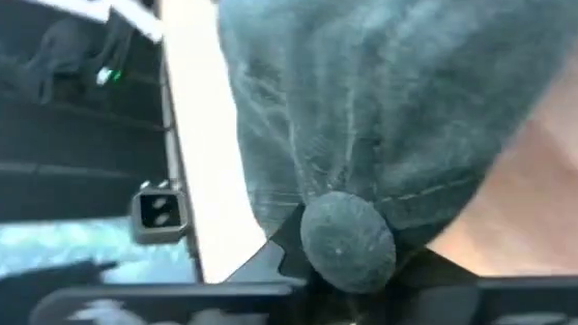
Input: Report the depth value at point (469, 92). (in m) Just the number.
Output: 0.074
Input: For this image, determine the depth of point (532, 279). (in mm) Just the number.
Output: 37
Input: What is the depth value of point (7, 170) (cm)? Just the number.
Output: 86.4
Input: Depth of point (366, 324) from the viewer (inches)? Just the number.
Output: 3.1
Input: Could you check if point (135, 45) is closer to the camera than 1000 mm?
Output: Yep
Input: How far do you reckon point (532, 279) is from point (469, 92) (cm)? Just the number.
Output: 4.9
